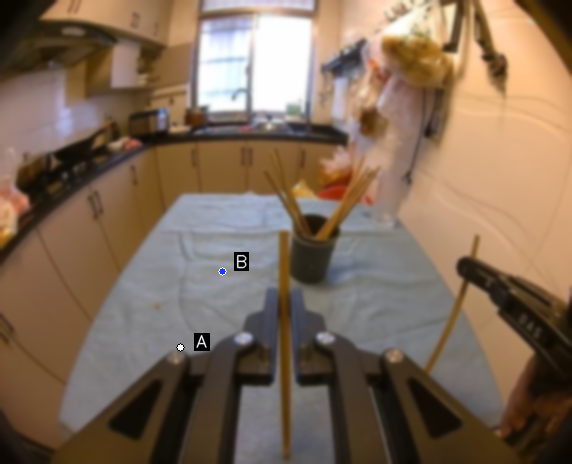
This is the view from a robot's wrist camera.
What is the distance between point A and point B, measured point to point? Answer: About 17.0 cm apart.
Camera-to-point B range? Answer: Point B sits about 39.8 cm away.
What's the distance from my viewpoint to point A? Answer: About 25.9 cm.
